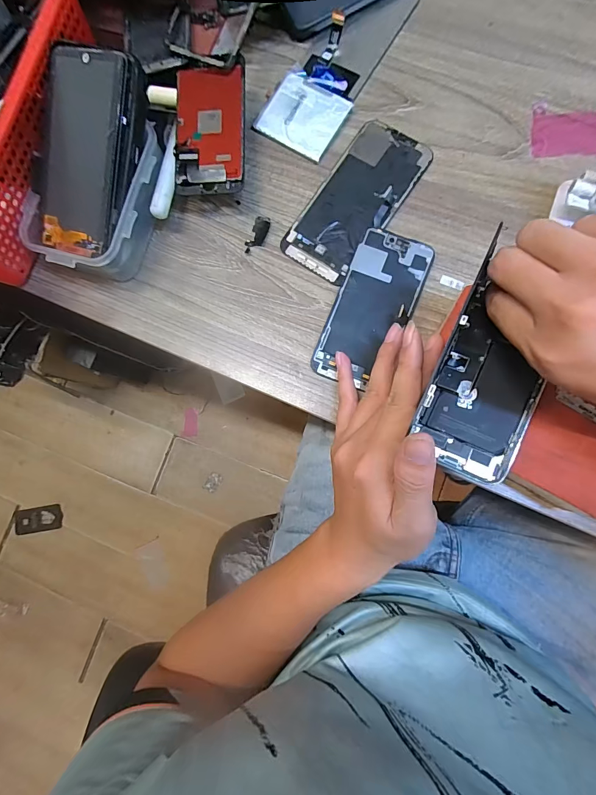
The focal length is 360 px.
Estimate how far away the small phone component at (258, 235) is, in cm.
34.3
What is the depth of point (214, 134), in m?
0.323
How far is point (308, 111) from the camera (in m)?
0.347
